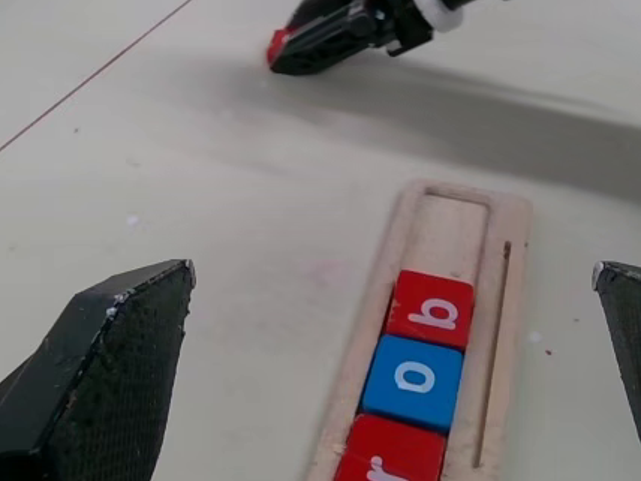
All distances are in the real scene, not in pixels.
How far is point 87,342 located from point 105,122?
0.932ft

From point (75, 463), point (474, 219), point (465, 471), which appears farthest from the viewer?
point (474, 219)

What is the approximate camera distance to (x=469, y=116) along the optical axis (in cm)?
32.7

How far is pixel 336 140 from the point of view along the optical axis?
1.031 feet

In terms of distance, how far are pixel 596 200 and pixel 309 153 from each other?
0.144m

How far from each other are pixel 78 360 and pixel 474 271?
0.204 meters

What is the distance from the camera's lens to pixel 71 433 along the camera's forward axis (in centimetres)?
6.3

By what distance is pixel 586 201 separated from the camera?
10.98 inches

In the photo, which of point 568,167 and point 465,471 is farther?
point 568,167

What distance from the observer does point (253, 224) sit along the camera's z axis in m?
0.273

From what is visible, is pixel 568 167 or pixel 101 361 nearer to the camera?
pixel 101 361

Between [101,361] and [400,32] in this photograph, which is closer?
[101,361]

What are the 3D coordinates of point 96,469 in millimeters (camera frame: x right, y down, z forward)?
(-25, 26, 68)

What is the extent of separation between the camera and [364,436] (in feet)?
0.648

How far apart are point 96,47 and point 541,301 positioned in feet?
1.031

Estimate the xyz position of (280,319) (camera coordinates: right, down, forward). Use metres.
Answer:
(-0.016, 0.032, 0.237)

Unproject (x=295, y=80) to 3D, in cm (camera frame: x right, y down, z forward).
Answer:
(-1.4, -9.6, 35.2)

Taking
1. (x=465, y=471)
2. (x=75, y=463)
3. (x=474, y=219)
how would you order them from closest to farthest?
(x=75, y=463) < (x=465, y=471) < (x=474, y=219)

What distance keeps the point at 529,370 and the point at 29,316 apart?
19.7 cm

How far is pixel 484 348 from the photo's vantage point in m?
0.222

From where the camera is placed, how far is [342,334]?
0.232m

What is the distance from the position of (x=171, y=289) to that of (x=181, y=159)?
22.2cm

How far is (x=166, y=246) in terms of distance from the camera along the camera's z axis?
26.4 centimetres
